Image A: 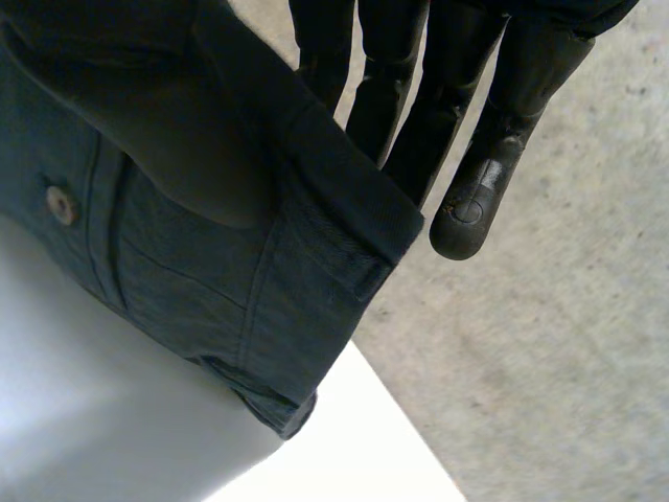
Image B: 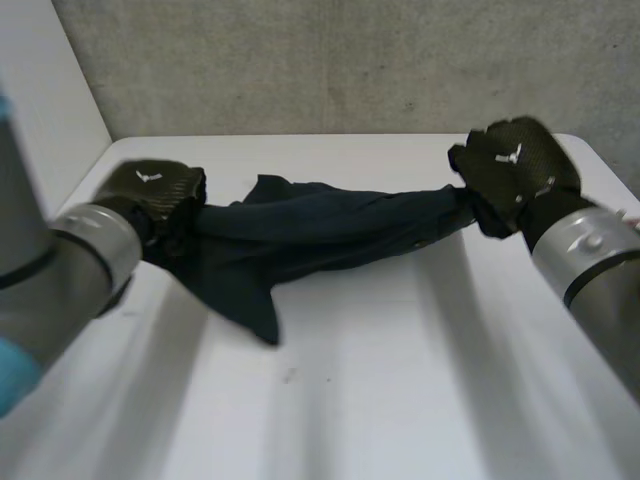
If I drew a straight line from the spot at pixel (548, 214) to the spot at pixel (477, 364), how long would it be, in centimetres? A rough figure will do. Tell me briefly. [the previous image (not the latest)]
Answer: It's about 26 cm.
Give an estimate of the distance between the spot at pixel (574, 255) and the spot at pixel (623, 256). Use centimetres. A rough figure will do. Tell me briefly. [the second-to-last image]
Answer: About 6 cm apart.
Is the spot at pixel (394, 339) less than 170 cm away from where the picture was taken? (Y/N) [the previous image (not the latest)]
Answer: Y
